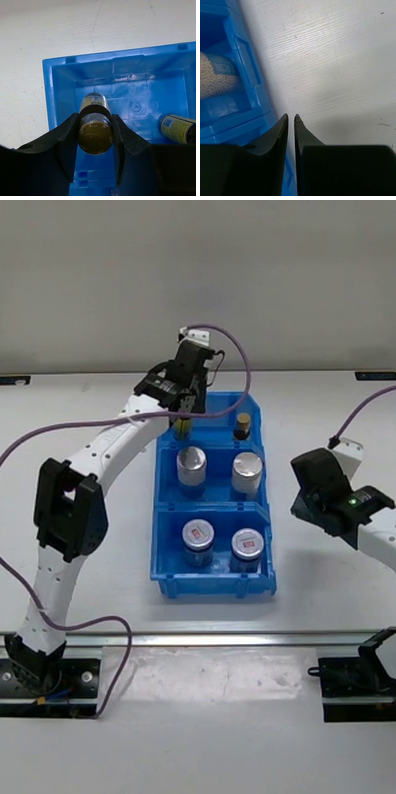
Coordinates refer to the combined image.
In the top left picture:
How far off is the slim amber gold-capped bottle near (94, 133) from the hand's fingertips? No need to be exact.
36 millimetres
